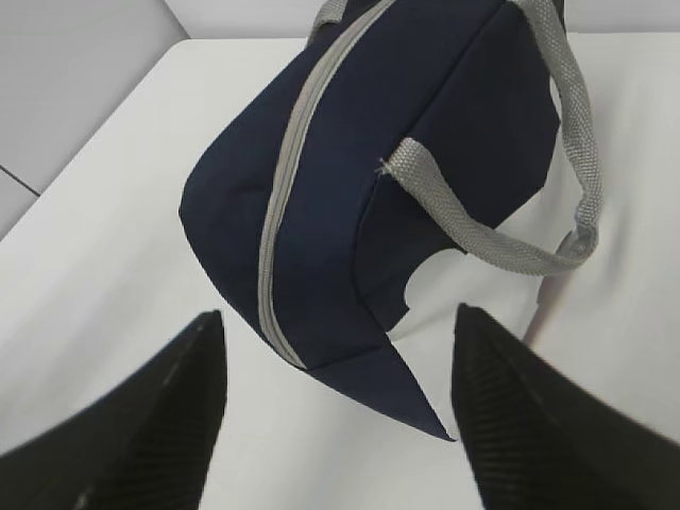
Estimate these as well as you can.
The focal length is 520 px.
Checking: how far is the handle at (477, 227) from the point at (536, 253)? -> The distance is about 4.1 cm.
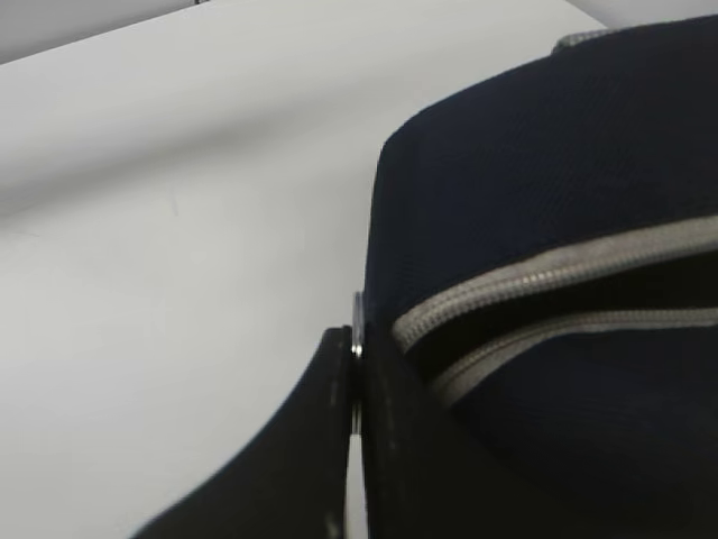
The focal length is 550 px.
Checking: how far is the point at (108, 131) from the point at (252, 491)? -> The distance is about 54.6 cm.
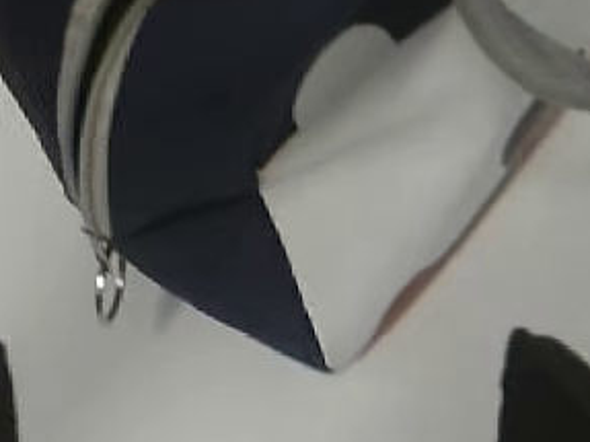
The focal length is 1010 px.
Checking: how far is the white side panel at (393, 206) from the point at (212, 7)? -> The distance is about 14.5 cm.
